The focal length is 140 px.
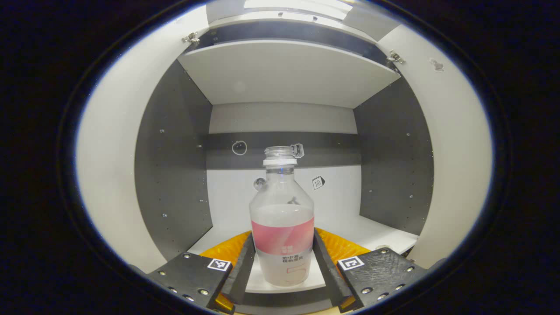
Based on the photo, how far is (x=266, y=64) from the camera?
24.8 centimetres

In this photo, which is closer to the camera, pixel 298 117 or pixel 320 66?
pixel 320 66

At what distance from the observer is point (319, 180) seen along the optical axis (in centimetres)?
41.8

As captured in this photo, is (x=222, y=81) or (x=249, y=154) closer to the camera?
(x=222, y=81)

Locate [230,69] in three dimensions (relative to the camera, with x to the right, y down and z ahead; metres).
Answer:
(-0.118, -0.243, 0.250)

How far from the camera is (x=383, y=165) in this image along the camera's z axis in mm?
339

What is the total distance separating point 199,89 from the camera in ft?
0.929

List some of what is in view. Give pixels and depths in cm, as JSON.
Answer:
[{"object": "back panel", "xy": [332, 197], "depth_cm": 42.1}, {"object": "bottle", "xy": [282, 227], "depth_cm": 10.8}]

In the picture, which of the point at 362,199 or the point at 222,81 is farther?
the point at 362,199

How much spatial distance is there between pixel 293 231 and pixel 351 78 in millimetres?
404

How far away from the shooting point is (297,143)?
0.419 meters

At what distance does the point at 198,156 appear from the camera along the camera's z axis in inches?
12.69

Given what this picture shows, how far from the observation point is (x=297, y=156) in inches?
16.33

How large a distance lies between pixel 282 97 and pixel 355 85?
23.4 cm

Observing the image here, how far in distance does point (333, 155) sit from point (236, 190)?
0.325m

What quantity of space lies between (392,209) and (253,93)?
1.858 ft

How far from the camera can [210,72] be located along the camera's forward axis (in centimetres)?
24.6

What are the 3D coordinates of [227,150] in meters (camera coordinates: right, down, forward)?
(-0.156, -0.030, 0.391)
